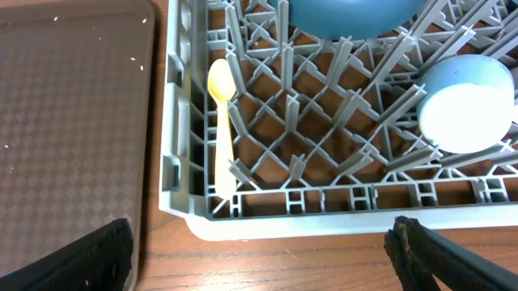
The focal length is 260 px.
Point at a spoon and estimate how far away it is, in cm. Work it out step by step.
Pixel: (220, 83)
Endpoints: (219, 59), (230, 196)
Size in the image = sqrt((230 - 219)^2 + (196 - 59)^2) = 137 px
True size ≈ 15.7 cm
Depth = focal length * true size / size in the image = 260 * 15.7 / 137 = 29.8 cm
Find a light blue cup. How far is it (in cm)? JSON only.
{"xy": [464, 108], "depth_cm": 19.4}
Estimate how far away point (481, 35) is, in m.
0.308
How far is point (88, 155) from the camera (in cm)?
32.4
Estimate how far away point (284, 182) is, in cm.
29.7
